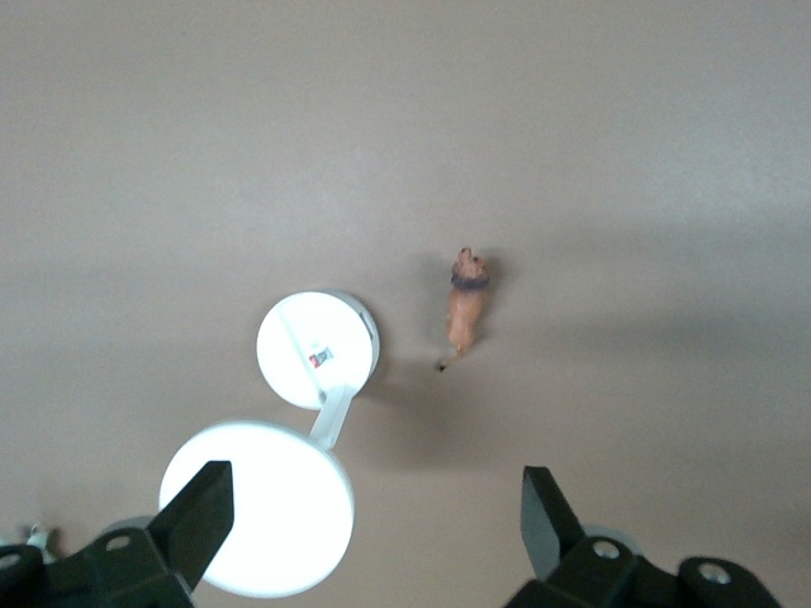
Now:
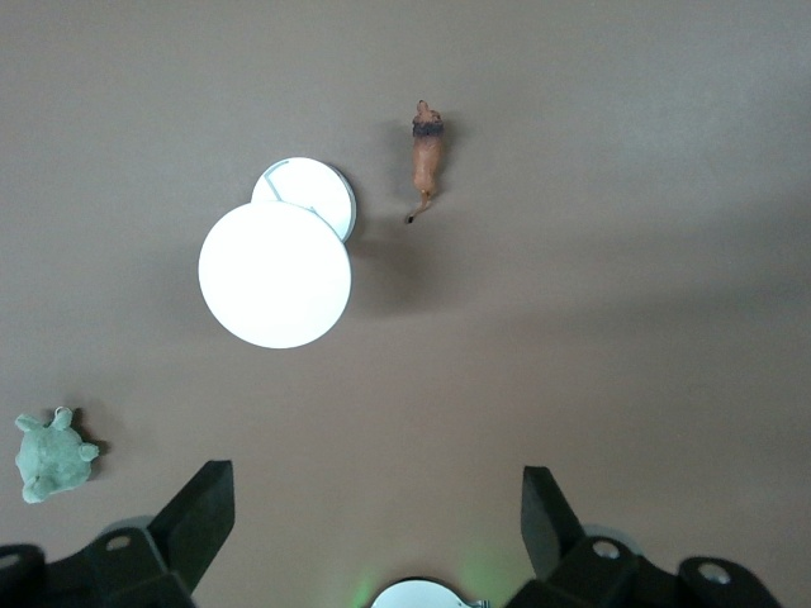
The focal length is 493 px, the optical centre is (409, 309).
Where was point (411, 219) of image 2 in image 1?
[442, 368]
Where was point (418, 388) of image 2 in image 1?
[436, 554]
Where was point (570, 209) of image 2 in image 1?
[636, 372]
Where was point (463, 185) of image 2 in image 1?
[507, 333]
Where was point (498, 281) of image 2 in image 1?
[541, 446]
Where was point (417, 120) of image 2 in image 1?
[457, 271]
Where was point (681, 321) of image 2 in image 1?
[768, 517]
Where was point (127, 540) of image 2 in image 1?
on the gripper
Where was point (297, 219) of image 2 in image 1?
[288, 446]
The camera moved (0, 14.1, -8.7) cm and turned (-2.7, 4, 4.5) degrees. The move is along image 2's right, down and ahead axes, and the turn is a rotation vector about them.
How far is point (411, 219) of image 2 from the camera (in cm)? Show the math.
Match in image 1: (442, 368)
Lens distortion: small
Corrected for the turn = (442, 368) rotated by (2.7, -4, -4.5) degrees = (411, 343)
Parallax in y = 343 − 219 = 124 px
Pixels from centre = 343 − 309 = 34 px
Depth = (focal length × move down − pixels from centre × move ahead) / parallax = (493 × 14.1 − 34 × (-8.7)) / 124 = (6951.3 − (-295.8)) / 124 = 7247.1 / 124 = 58.4 cm
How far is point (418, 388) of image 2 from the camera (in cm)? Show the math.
Match in image 1: (436, 554)
Lens distortion: small
Corrected for the turn = (436, 554) rotated by (2.7, -4, -4.5) degrees = (419, 524)
Parallax in y = 524 − 388 = 136 px
Pixels from centre = 524 − 309 = 215 px
Depth = (focal length × move down − pixels from centre × move ahead) / parallax = (493 × 14.1 − 215 × (-8.7)) / 136 = (6951.3 − (-1870.5)) / 136 = 8821.8 / 136 = 64.9 cm
